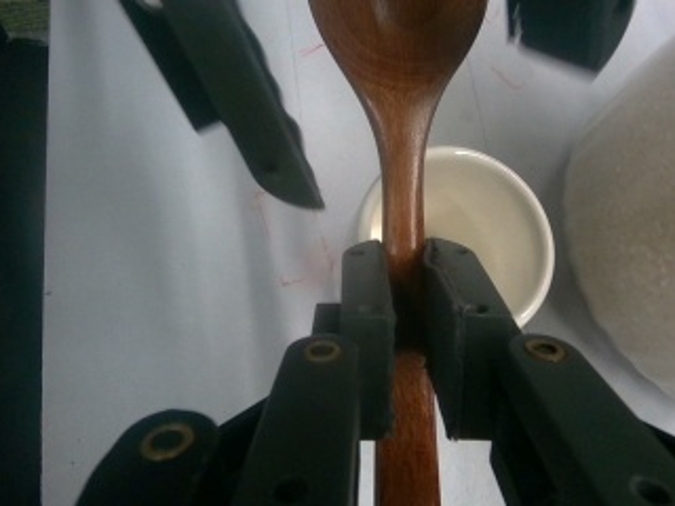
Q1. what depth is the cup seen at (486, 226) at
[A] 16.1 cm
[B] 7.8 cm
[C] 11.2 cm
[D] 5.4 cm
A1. [A]

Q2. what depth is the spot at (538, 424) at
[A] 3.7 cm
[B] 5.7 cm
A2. [B]

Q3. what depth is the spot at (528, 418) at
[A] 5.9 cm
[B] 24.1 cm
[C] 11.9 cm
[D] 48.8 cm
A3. [A]

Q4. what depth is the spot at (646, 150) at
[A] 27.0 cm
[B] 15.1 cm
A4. [B]

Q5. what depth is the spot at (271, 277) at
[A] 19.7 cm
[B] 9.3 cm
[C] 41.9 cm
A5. [A]

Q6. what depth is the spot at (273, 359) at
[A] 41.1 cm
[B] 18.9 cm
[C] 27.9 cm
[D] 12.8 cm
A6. [B]

